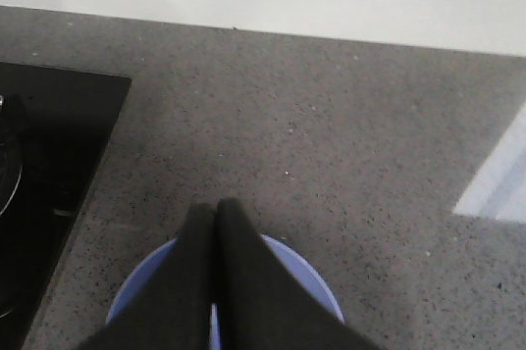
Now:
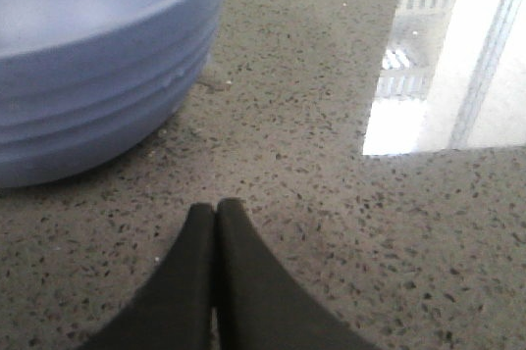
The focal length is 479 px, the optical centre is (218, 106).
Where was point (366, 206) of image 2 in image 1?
out of view
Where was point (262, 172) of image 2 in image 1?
out of view
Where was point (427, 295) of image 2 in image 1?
out of view
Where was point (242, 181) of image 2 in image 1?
out of view
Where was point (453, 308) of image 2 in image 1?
out of view
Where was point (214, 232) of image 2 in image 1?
on the gripper
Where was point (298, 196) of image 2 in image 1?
out of view
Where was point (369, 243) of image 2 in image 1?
out of view
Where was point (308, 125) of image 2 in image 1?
out of view
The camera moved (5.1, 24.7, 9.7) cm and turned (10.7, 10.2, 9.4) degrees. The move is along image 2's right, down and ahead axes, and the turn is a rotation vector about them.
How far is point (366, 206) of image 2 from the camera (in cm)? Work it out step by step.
Match in image 1: out of view, so can't triangulate
Depth by eye ≈ 16.5 cm
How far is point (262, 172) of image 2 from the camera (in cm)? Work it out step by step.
Match in image 1: out of view, so can't triangulate
Depth by eye ≈ 17.9 cm
